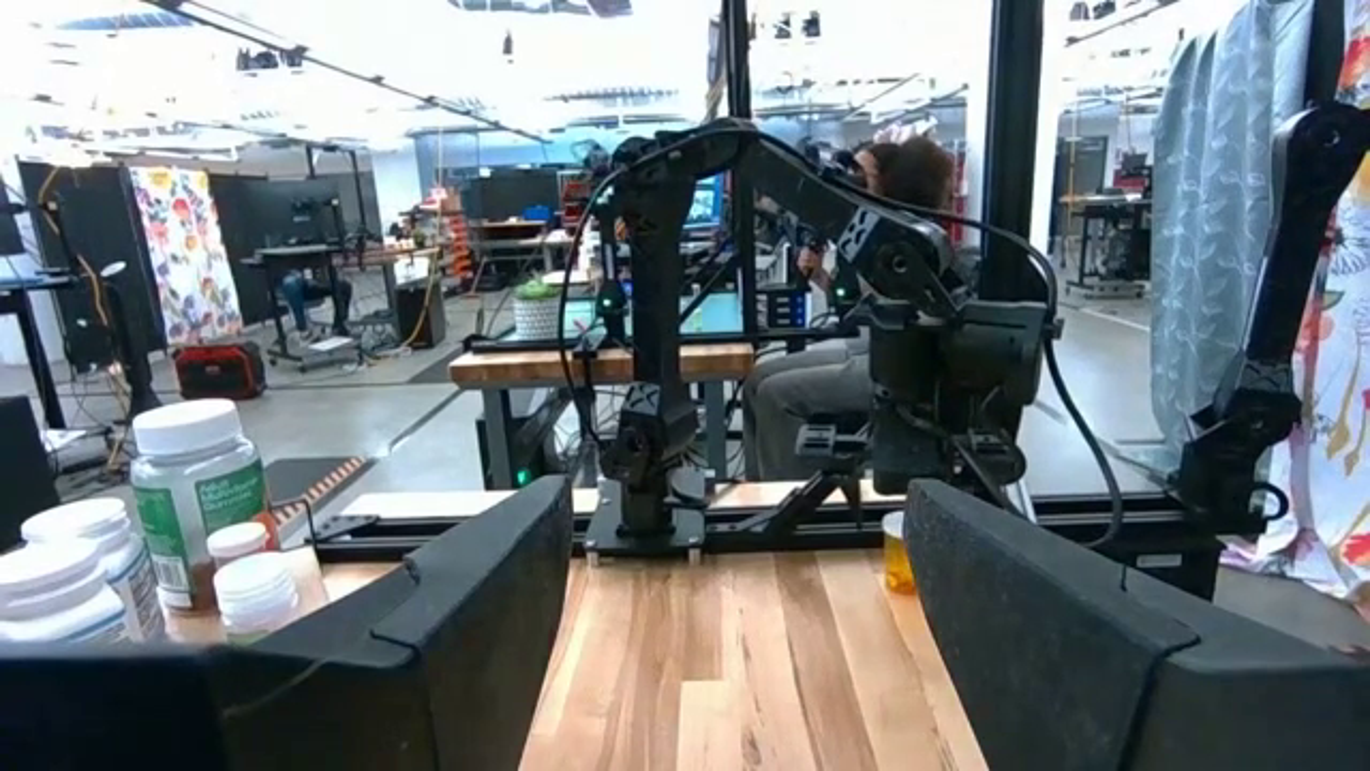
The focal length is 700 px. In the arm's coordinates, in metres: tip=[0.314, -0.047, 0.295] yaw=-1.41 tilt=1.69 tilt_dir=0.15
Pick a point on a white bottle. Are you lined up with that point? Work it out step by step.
White bottle: pixel (88, 521)
Spot straight below the gripper: below the image
Offset right in the image ≈ -0.313 m
Offset up in the image ≈ 0.213 m
Image right, in the arm's axes = (cos(yaw), sin(yaw)) = (cos(-1.41), sin(-1.41)) = (0.160, -0.987)
Image up, in the arm's axes = (-sin(yaw), cos(yaw)) = (0.987, 0.160)
Move = offset right × image right + offset up × image up = -0.313 × (0.160, -0.987) + 0.213 × (0.987, 0.160) = (0.160, 0.343) m
Target = tip + move = (0.314, -0.047) + (0.160, 0.343) = (0.474, 0.296) m
Length of the move = √(0.160² + 0.343²) = 0.378 m
Lined up (within 0.02 m)? 0.378 ≥ 0.02, so no
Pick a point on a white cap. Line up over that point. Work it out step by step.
White cap: pixel (187, 427)
Spot straight below the gripper: below the image
Offset right in the image ≈ -0.296 m
Offset up in the image ≈ 0.268 m
Image right, in the arm's axes = (cos(yaw), sin(yaw)) = (cos(-1.41), sin(-1.41)) = (0.160, -0.987)
Image up, in the arm's axes = (-sin(yaw), cos(yaw)) = (0.987, 0.160)
Move = offset right × image right + offset up × image up = -0.296 × (0.160, -0.987) + 0.268 × (0.987, 0.160) = (0.217, 0.335) m
Target = tip + move = (0.314, -0.047) + (0.217, 0.335) = (0.531, 0.288) m
Length of the move = √(0.217² + 0.335²) = 0.399 m
Lined up before moving (within 0.02 m)? 0.399 ≥ 0.02, so no
